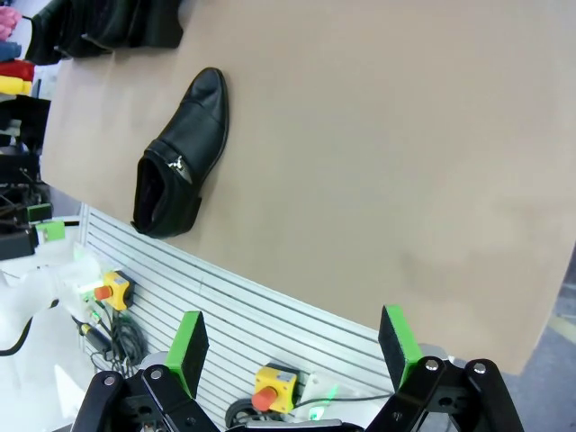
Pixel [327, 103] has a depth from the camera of 41.8 cm.
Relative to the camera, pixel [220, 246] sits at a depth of 50.3 cm.
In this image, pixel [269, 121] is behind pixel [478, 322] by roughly 10.0 cm.
